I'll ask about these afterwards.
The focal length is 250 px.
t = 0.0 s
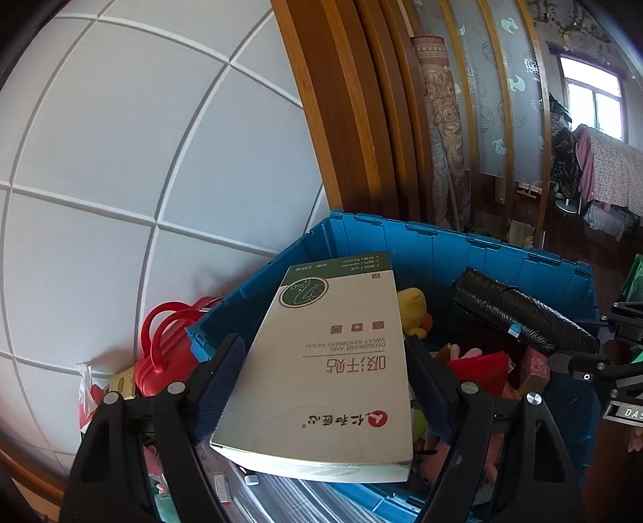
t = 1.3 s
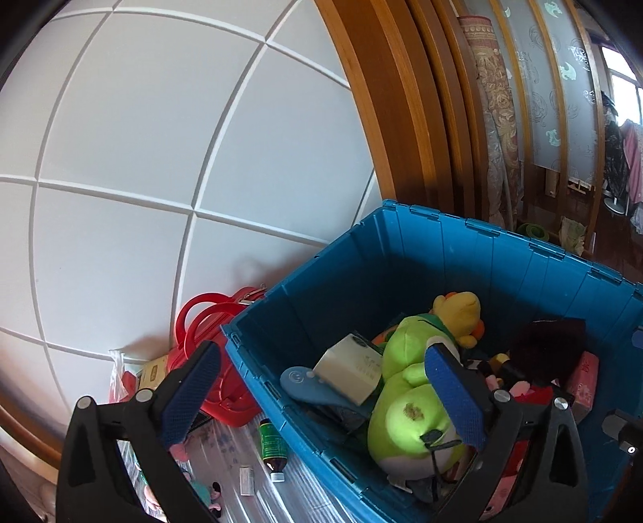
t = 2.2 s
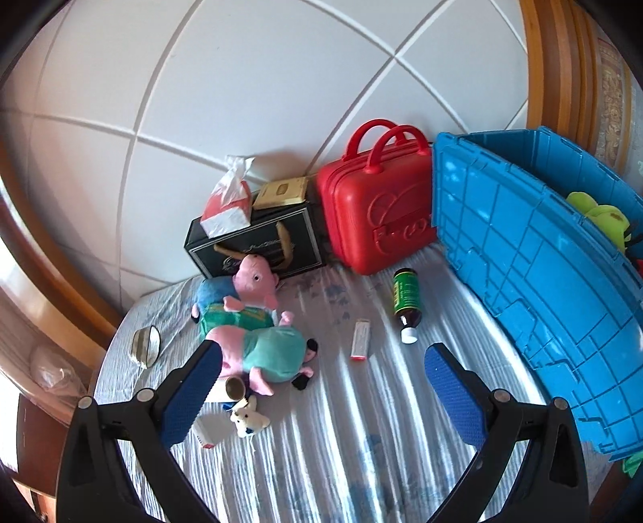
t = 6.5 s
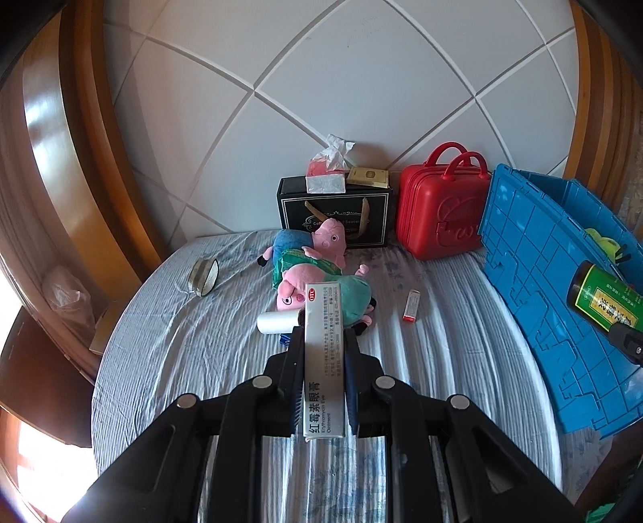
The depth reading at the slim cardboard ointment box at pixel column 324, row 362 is 9.8 cm.
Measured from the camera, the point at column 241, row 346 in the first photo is 11.0 cm away.
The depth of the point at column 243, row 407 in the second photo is 47.4 cm.
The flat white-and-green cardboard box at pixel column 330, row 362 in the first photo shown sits 9.7 cm from the camera.
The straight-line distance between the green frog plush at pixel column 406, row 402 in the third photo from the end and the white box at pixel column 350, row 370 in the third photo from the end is 10.4 cm.
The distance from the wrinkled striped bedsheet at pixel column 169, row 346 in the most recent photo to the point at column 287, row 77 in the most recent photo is 70.5 cm.
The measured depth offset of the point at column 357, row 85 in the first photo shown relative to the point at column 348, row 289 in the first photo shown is 35.5 cm.
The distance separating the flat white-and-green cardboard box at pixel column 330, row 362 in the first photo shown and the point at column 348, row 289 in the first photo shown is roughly 5.2 cm.
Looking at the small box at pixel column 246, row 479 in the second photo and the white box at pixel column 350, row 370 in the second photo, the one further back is the small box.
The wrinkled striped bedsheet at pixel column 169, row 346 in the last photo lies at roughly 47.8 cm from the camera.
